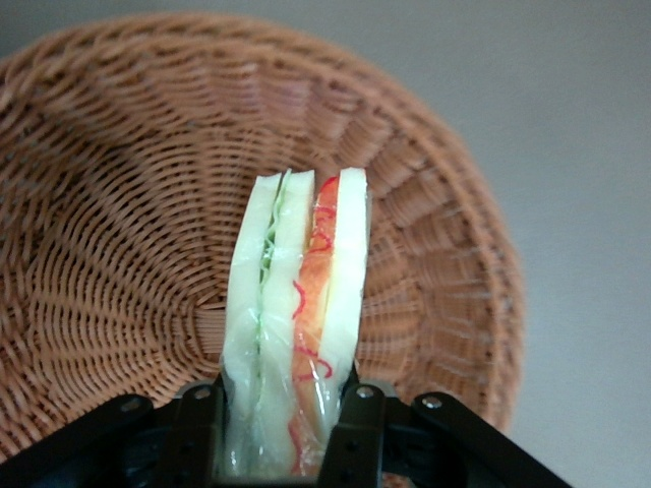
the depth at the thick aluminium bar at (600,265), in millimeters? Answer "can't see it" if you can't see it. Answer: can't see it
Based on this photo, what's the distance between point (431,245) and point (337,180), in millimeters? Answer: ~68 mm
Estimate the true distance between the basket at (112,234) and point (344,151). In millimeters, please. Answer "can't see it" if you can't see it. Answer: ~133 mm
Give me the range from the camera to point (527,282). In millimeters, please. Answer: ~237 mm
Depth estimate for the sandwich, please. In millimeters, please. Answer "can't see it" if you can't see it. Answer: ~132 mm
